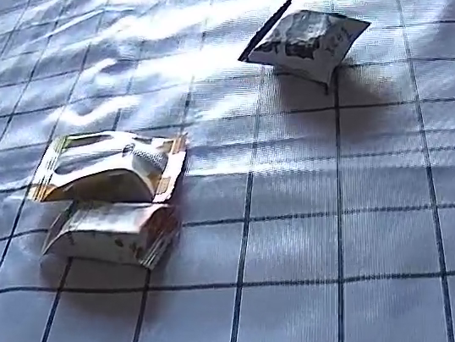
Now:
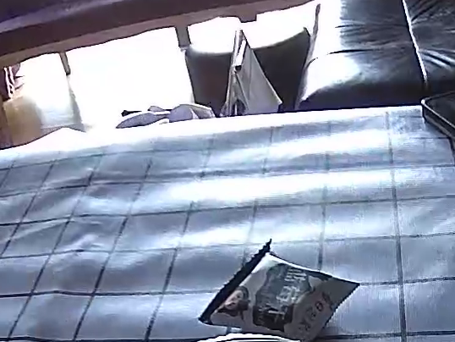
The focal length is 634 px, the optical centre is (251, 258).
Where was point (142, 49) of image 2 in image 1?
out of view
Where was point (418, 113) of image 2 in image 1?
out of view
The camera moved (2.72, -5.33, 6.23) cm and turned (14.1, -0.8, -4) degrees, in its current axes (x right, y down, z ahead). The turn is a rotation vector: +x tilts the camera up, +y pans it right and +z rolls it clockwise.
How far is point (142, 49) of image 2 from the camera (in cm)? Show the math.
Match in image 1: out of view, so can't triangulate
Depth by eye ≈ 297.2 cm
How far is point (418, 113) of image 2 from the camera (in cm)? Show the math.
Match in image 1: out of view, so can't triangulate
Depth by eye ≈ 44.4 cm
